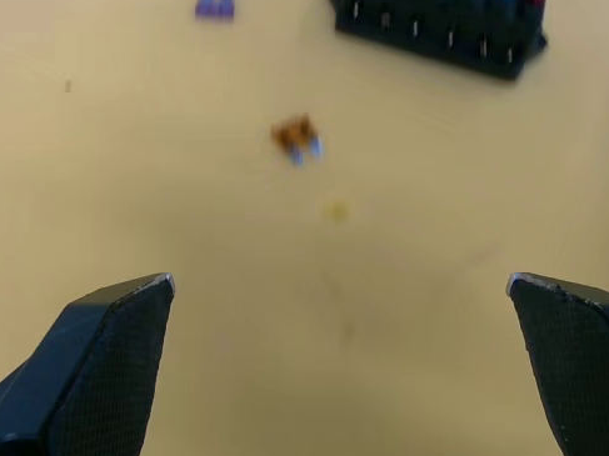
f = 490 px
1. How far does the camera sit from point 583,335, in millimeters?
about 78 millimetres
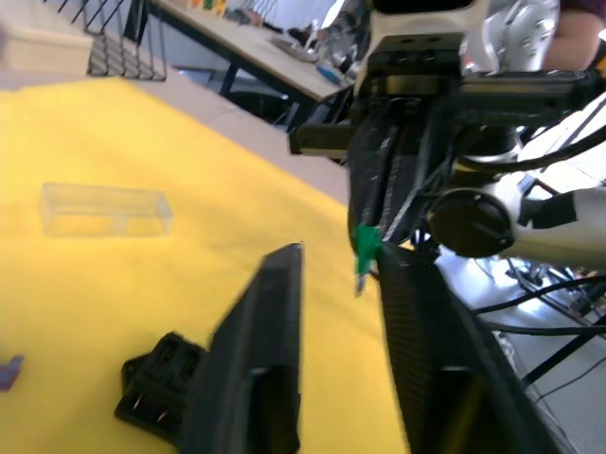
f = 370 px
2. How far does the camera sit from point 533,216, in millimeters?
about 297 millimetres
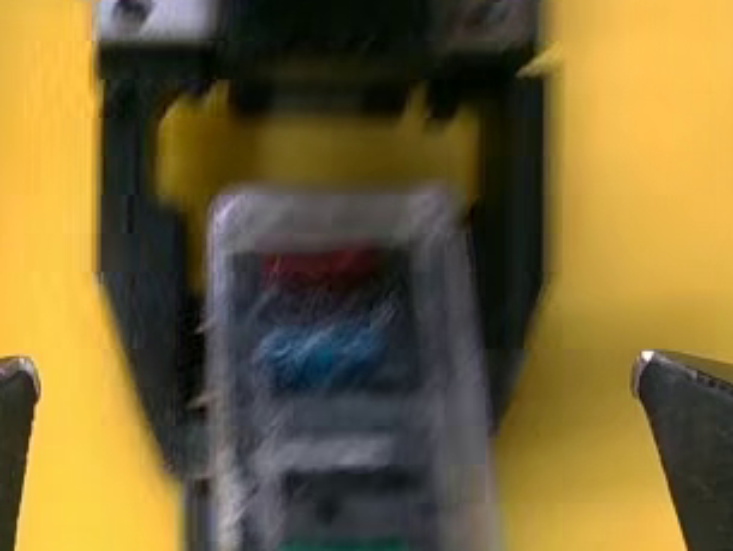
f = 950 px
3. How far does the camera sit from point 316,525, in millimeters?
about 142 millimetres
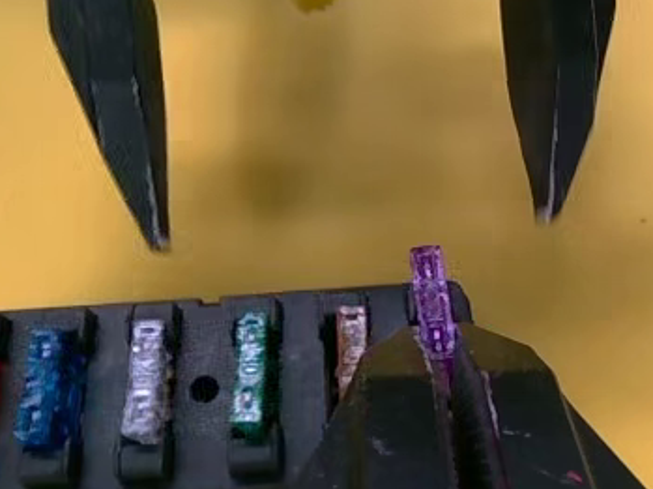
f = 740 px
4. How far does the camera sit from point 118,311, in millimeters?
about 130 millimetres
